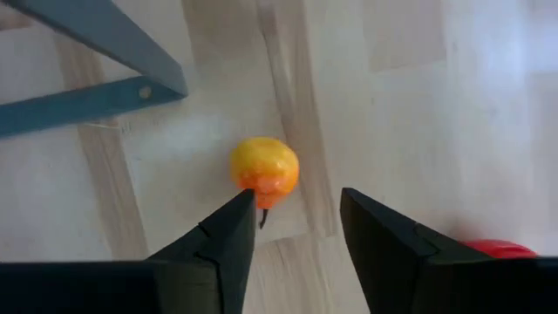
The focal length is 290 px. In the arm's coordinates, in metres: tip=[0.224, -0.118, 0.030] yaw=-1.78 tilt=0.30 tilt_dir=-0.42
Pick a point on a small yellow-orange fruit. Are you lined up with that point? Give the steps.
Small yellow-orange fruit: at (264, 167)
Going straight down, the gripper lands at: (296, 190)
Offset right in the picture ≈ -0.015 m
Offset up in the picture ≈ 0.011 m
Picture right, in the arm's axes = (cos(yaw), sin(yaw)) = (cos(-1.78), sin(-1.78)) = (-0.208, -0.978)
Picture up, in the arm's axes = (-sin(yaw), cos(yaw)) = (0.978, -0.208)
Move = offset right * picture right + offset up * picture up = -0.015 * (-0.208, -0.978) + 0.011 * (0.978, -0.208) = (0.014, 0.012) m
New position = tip + move = (0.224, -0.118) + (0.014, 0.012) = (0.238, -0.106) m
Distance to move = sqrt(0.014^2 + 0.012^2) = 0.018 m
Lined up (within 0.02 m)? 0.018 < 0.02, so yes
